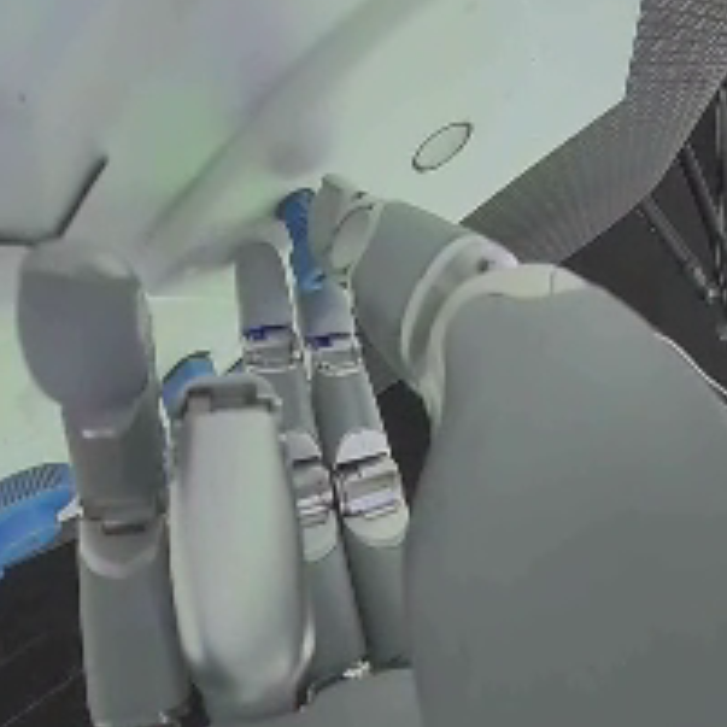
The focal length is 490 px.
[INFO] depth of point <479, 132>: 17 centimeters
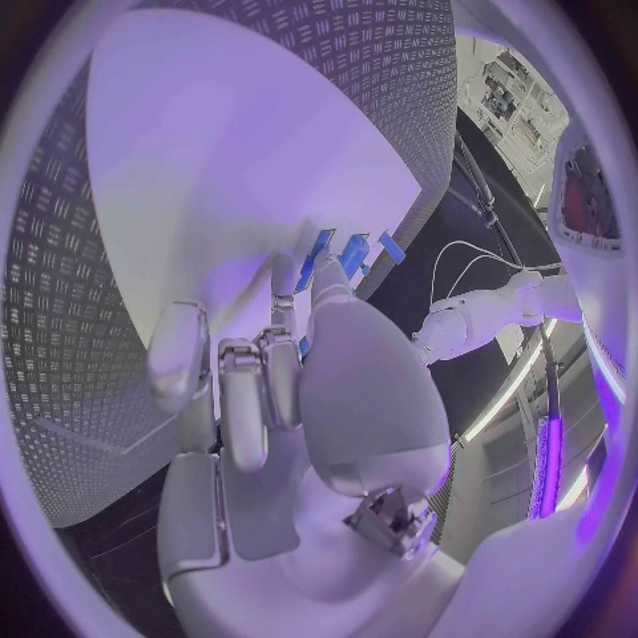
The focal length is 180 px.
[INFO] depth of point <255, 309>: 15 centimeters
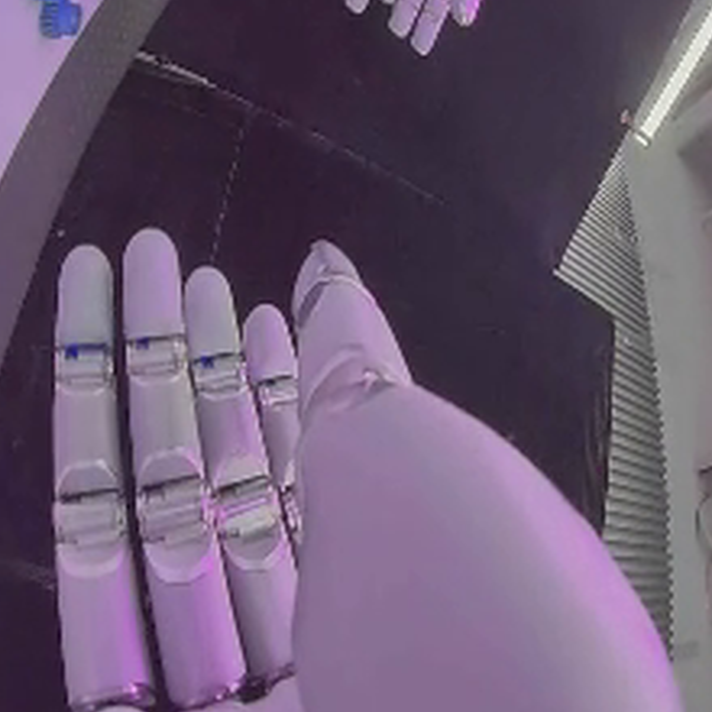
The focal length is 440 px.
[INFO] depth of point <516, 415>: 100 centimeters
